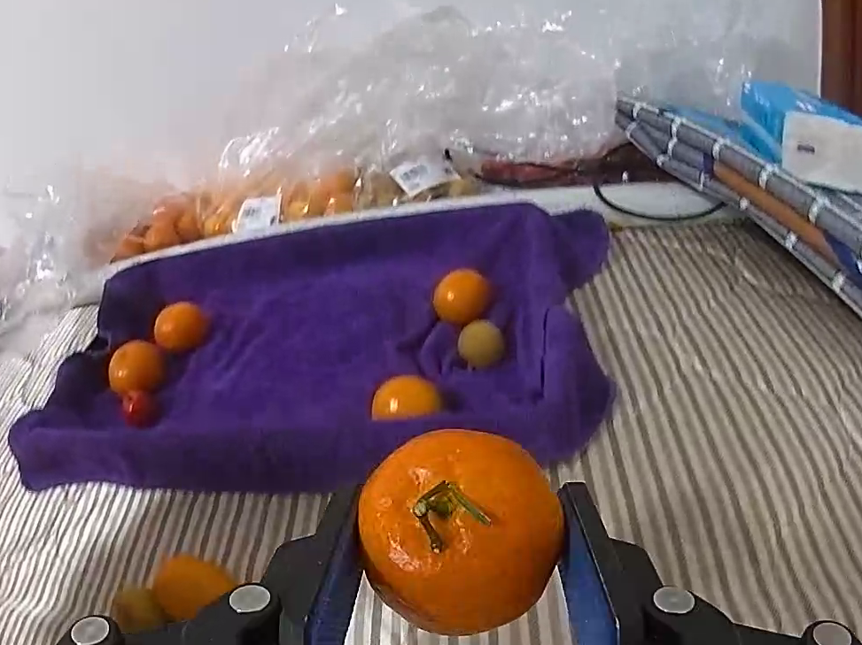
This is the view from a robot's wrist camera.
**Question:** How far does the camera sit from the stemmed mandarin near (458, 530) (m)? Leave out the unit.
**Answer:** 0.095

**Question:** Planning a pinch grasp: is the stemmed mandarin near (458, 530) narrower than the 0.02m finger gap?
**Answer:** No

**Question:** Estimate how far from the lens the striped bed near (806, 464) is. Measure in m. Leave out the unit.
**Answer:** 0.220

